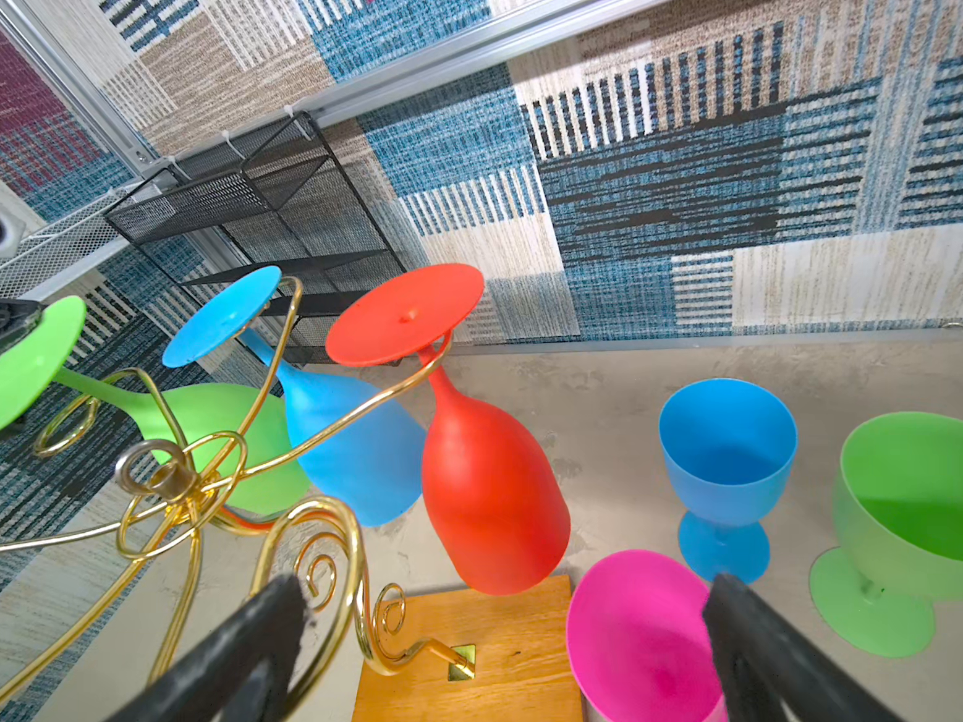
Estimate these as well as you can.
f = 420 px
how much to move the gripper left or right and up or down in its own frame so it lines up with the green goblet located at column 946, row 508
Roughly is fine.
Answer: right: 28cm, then down: 10cm
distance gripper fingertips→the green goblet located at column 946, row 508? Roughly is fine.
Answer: 32cm
